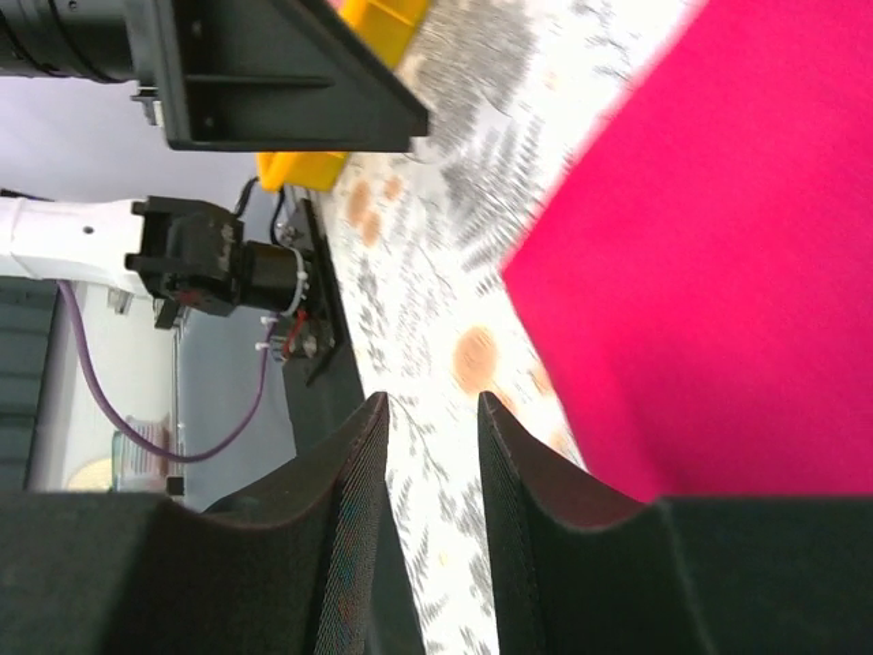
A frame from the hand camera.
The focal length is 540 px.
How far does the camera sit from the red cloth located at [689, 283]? About 0.189 metres
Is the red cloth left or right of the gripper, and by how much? Right by 0.091 metres
